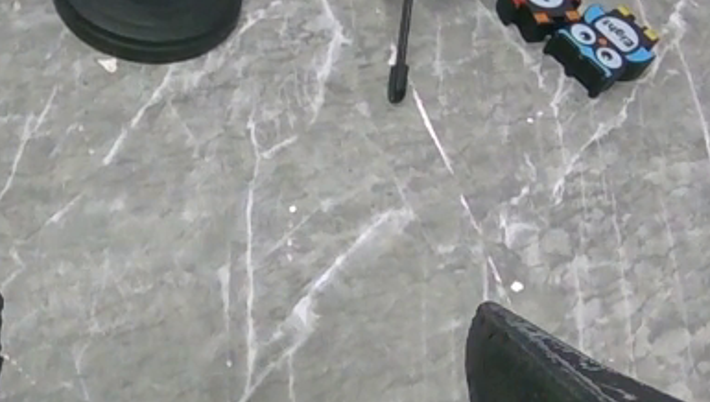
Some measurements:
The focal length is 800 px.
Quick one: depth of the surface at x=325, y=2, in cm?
Around 52.1 centimeters.

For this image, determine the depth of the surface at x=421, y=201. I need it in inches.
Its depth is about 17.9 inches.

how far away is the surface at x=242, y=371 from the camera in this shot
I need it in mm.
About 371 millimeters from the camera.

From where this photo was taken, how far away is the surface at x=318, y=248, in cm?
41.9 centimeters.

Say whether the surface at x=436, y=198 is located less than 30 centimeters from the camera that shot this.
no

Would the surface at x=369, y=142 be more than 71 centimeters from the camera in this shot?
no

